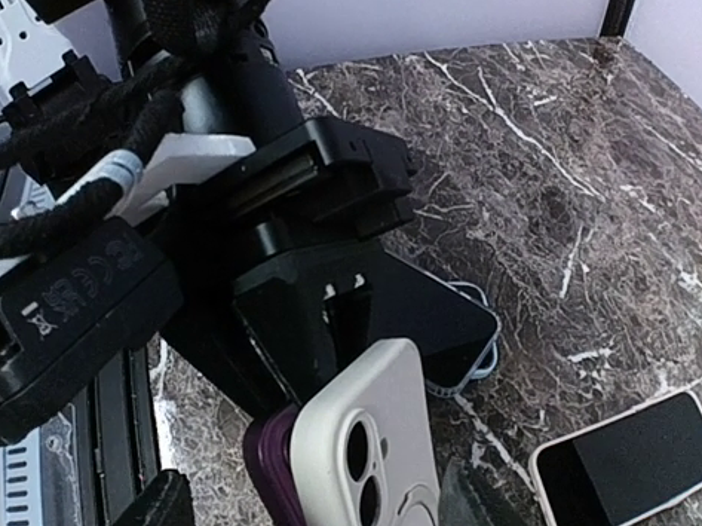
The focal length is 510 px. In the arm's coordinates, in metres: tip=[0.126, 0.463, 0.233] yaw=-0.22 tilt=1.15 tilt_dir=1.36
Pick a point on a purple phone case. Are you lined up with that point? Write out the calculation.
Purple phone case: pixel (267, 436)
Spot straight below the gripper: (319, 514)
Error right in the picture ≈ -0.014 m
Error up in the picture ≈ 0.023 m
Picture right, in the arm's axes = (cos(yaw), sin(yaw)) = (cos(-0.22), sin(-0.22)) = (0.976, -0.218)
Picture up, in the arm's axes = (-sin(yaw), cos(yaw)) = (0.218, 0.976)
Move = error right × picture right + error up × picture up = -0.014 × (0.976, -0.218) + 0.023 × (0.218, 0.976) = (-0.009, 0.025) m
Target = tip + move = (0.126, 0.463) + (-0.009, 0.025) = (0.117, 0.488) m
Distance to move = √((-0.009)² + 0.025²) = 0.027 m
Lined up (within 0.02 m)? 0.027 ≥ 0.02, so no
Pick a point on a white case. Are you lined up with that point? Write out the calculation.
White case: pixel (377, 394)
Spot straight below the gripper: (319, 514)
Error right in the picture ≈ 0.016 m
Error up in the picture ≈ 0.035 m
Picture right, in the arm's axes = (cos(yaw), sin(yaw)) = (cos(-0.22), sin(-0.22)) = (0.976, -0.218)
Picture up, in the arm's axes = (-sin(yaw), cos(yaw)) = (0.218, 0.976)
Move = error right × picture right + error up × picture up = 0.016 × (0.976, -0.218) + 0.035 × (0.218, 0.976) = (0.023, 0.031) m
Target = tip + move = (0.126, 0.463) + (0.023, 0.031) = (0.149, 0.494) m
Distance to move = √(0.023² + 0.031²) = 0.039 m
Lined up (within 0.02 m)? 0.039 ≥ 0.02, so no
